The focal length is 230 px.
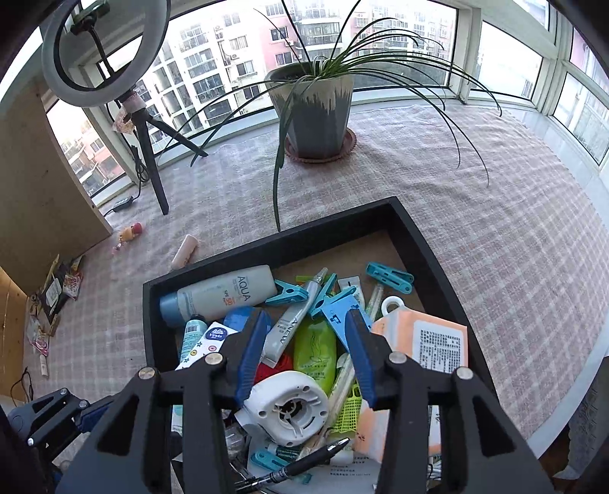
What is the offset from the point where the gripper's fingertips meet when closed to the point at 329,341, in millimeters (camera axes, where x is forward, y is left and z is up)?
(87, -23, -50)

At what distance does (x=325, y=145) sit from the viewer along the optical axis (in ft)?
1.118

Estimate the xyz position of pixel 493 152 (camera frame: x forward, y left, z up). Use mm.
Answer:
(354, -415, 221)

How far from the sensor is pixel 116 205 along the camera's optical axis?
38.8 centimetres

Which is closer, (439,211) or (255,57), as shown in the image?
(439,211)

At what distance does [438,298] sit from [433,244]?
0.311 feet

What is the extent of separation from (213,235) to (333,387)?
254 mm

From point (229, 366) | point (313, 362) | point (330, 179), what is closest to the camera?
point (229, 366)

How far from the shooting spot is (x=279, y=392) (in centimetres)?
13.8

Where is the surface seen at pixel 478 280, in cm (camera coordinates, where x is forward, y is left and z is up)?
(23.8, -22.0, -3.5)

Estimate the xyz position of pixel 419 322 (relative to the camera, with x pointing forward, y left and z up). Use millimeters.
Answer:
(146, -80, -49)

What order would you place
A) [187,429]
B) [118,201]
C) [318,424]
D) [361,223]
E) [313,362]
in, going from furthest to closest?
[118,201]
[361,223]
[313,362]
[318,424]
[187,429]

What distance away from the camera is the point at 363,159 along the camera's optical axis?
36.1 cm

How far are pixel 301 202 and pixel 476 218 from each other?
0.876ft

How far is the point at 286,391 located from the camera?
0.140 m

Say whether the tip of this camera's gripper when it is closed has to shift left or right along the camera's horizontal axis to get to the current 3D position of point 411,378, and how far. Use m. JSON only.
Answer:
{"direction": "right", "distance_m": 0.034}

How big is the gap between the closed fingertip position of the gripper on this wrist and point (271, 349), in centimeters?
9.0

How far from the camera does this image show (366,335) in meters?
0.094

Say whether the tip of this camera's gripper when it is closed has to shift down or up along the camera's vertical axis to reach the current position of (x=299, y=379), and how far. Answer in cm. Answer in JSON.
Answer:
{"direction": "down", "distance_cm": 5.5}

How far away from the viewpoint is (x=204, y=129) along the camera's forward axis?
44.1 cm

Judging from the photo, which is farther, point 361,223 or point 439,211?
point 439,211

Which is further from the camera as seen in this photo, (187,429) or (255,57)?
(255,57)

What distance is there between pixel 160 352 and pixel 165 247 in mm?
176

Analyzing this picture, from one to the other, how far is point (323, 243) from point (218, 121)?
0.392m

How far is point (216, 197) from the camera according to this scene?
1.173ft

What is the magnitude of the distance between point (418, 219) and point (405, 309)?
185 mm

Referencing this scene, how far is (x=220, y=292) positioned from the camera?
0.790 ft
